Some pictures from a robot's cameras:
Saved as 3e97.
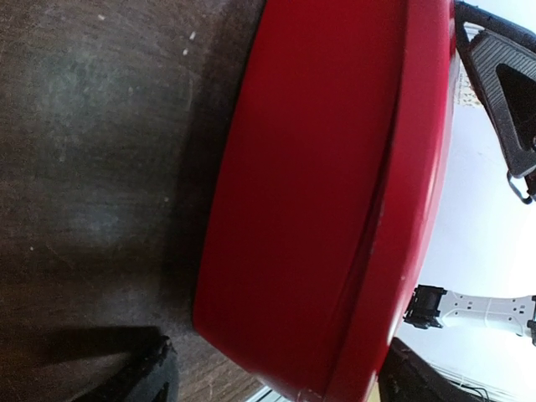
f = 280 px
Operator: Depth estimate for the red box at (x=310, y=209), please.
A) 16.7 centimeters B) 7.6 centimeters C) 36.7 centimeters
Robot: B
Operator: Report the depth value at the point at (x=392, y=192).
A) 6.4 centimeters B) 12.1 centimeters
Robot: A
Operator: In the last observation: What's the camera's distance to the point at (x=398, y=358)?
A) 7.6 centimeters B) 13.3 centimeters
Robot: A
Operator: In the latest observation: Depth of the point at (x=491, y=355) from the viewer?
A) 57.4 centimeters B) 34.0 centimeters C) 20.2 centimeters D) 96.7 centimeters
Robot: A
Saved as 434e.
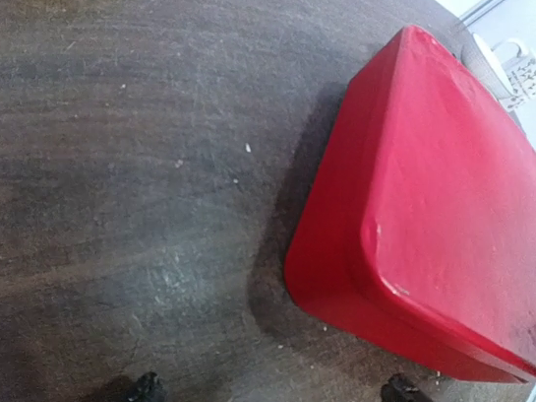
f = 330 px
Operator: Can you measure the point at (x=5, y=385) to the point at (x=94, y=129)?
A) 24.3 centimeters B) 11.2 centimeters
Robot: B
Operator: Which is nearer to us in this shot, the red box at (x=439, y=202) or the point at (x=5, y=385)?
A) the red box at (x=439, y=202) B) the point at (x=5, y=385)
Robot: B
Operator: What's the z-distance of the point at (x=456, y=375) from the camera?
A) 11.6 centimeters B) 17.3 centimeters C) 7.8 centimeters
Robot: B
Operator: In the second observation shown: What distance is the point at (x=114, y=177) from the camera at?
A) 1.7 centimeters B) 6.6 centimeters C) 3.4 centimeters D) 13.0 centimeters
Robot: D
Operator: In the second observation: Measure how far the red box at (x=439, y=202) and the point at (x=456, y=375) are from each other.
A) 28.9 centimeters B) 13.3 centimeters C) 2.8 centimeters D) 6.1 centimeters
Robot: B
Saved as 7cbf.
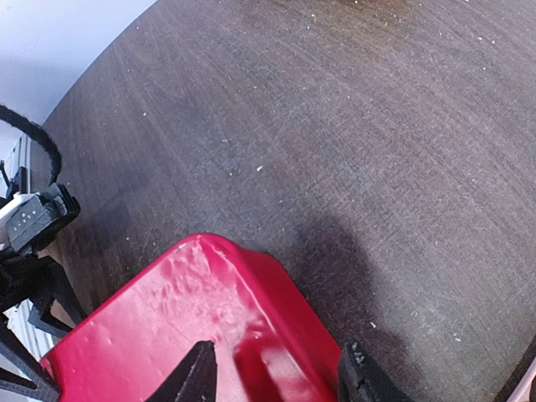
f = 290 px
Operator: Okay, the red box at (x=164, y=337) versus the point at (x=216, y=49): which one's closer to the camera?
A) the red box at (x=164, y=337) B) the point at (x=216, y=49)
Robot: A
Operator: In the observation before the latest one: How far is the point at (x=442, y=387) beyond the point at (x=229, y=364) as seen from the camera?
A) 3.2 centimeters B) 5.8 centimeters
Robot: B
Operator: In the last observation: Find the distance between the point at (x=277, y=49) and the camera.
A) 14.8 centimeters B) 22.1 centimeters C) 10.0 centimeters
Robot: B
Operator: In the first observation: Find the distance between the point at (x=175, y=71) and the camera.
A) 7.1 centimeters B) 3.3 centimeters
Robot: A
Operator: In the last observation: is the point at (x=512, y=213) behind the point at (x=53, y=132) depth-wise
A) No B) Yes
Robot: A
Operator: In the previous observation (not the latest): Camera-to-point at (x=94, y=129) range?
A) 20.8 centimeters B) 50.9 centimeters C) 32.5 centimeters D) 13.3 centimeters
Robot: D
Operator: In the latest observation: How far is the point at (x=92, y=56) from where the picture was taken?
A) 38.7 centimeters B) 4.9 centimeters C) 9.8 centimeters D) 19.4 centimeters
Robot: A
